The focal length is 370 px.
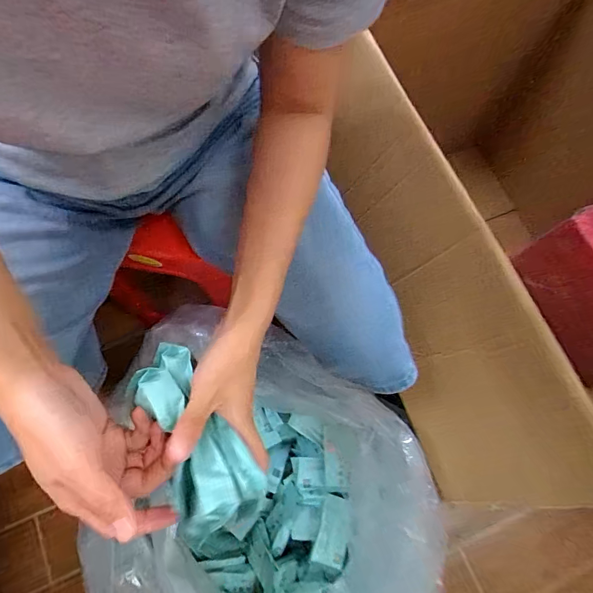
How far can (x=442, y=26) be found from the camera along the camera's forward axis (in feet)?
2.689

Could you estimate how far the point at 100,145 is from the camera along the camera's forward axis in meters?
0.285

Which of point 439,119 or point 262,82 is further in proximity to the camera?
point 439,119

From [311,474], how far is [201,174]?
0.538 meters

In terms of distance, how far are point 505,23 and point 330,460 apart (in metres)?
0.857

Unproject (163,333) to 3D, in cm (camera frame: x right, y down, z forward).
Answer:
(-22.0, 6.1, 61.5)

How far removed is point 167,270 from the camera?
56.4 cm

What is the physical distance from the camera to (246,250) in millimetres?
339

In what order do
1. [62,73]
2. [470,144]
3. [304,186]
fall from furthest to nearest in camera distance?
[470,144] → [304,186] → [62,73]

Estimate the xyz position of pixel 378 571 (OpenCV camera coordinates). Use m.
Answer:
(0.126, 0.421, 0.571)

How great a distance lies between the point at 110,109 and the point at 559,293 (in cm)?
104.2

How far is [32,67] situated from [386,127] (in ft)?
1.436

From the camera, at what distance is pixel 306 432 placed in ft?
2.183

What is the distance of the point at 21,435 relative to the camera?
0.225 m

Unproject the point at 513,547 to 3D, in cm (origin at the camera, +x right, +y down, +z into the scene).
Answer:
(47.7, 55.2, 82.0)

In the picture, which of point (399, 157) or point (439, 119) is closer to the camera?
point (399, 157)

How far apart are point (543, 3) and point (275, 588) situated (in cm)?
109.0

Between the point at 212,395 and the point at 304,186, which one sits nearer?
the point at 212,395

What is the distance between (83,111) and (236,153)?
17.9 cm

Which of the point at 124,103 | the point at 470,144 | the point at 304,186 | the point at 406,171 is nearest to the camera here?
the point at 124,103

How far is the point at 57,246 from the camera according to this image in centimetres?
42.7

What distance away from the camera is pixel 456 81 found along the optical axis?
0.768 meters

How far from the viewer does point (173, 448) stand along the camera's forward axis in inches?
10.18
